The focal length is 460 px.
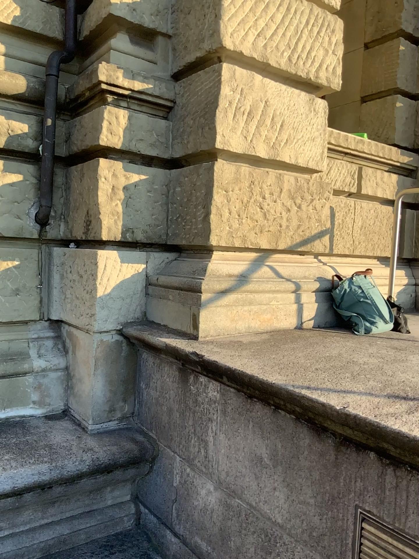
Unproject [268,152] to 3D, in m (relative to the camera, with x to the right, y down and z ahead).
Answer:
(0.34, -0.68, 2.62)

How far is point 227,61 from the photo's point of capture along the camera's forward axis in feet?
8.28

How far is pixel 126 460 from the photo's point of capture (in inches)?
95.4

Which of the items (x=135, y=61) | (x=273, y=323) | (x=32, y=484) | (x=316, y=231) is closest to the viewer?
(x=32, y=484)

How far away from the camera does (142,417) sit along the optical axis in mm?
2732

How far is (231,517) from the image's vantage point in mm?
2025

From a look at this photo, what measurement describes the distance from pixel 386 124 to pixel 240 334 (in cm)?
299

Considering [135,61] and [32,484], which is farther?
[135,61]

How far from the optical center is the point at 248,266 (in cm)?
255

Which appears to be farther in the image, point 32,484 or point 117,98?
point 117,98

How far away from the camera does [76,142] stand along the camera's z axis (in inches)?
109

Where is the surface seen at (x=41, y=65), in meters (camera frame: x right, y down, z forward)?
(-1.04, -1.30, 2.88)

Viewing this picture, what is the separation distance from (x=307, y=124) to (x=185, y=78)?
79cm

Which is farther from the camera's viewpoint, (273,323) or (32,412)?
(32,412)

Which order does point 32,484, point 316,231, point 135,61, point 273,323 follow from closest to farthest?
1. point 32,484
2. point 273,323
3. point 135,61
4. point 316,231

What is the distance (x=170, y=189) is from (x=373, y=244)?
6.98ft

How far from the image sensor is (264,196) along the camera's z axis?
2.62 m

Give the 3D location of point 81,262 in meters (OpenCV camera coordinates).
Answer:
(-0.74, -0.07, 2.68)

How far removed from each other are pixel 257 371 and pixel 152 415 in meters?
1.10

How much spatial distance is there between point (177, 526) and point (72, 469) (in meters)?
0.63

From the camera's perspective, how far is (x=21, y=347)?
278cm

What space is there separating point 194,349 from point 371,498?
37.6 inches

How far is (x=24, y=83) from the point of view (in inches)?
110
